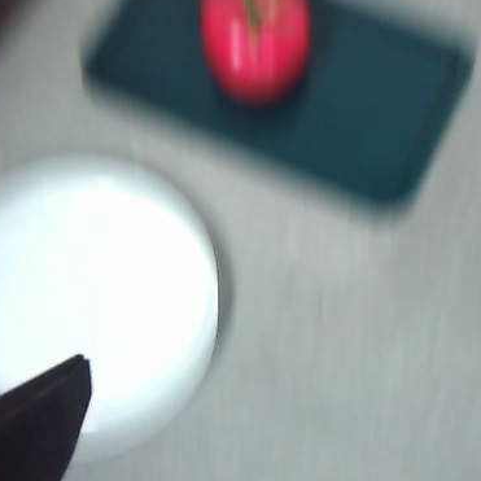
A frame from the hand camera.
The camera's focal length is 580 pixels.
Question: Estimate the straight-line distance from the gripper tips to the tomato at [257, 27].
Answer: 293mm from the fingertips.

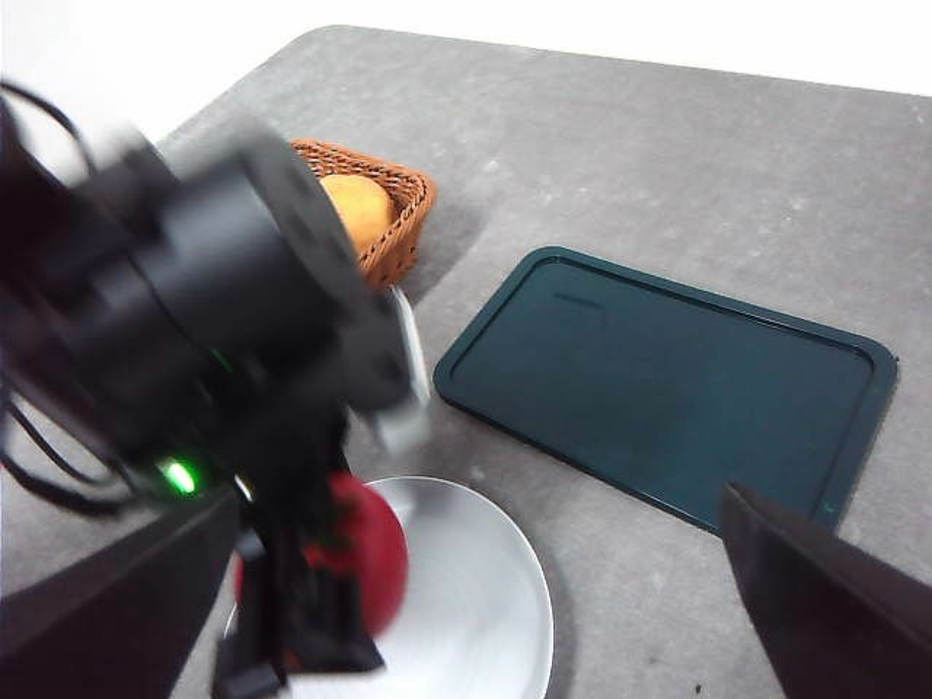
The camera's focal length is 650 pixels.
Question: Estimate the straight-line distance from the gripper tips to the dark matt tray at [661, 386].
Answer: 326mm from the fingertips.

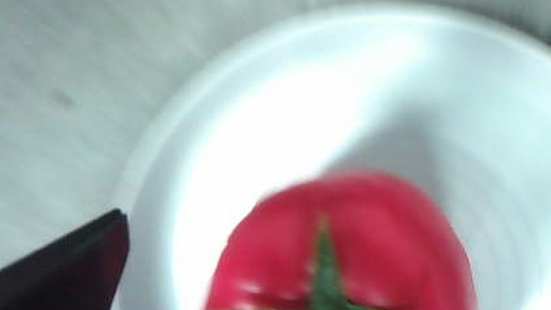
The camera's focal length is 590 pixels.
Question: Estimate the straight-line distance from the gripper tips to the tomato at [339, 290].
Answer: 26mm from the fingertips.

